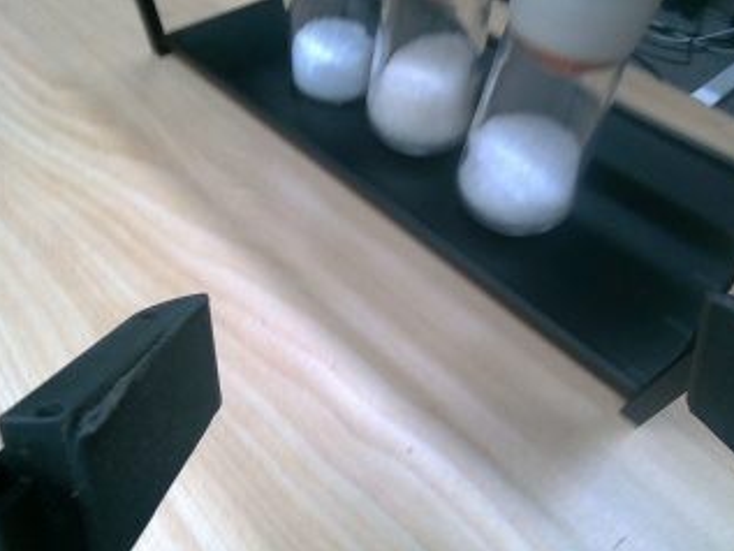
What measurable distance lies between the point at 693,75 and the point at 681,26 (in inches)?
12.56

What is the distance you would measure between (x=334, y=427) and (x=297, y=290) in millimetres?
76

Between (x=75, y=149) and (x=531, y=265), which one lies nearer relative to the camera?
(x=531, y=265)

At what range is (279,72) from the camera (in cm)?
36.2

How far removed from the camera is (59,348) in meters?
0.244

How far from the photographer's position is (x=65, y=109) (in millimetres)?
346

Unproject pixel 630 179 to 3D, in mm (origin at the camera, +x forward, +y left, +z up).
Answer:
(314, -171, 62)

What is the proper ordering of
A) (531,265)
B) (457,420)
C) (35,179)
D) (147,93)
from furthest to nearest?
(147,93) > (35,179) > (531,265) > (457,420)

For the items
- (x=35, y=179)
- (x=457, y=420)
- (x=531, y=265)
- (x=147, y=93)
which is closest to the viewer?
(x=457, y=420)

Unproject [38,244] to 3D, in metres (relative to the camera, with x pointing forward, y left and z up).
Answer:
(0.280, 0.174, 0.017)

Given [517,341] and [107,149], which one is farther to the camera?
[107,149]

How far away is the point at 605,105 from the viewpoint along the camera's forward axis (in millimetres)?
233

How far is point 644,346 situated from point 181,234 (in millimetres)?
252

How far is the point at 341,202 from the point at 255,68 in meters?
0.134

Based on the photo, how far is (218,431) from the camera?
22.4 cm

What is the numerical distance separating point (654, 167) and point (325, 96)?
225 mm

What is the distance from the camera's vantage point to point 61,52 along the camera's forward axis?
15.17 inches

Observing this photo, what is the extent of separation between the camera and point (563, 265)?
0.270 meters

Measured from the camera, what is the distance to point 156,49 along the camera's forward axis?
0.383 metres

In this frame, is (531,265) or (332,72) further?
(332,72)

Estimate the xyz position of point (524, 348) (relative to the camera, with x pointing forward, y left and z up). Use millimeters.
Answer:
(253, -81, -37)

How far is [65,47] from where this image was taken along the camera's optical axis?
1.274 feet

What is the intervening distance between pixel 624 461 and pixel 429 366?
0.098 meters
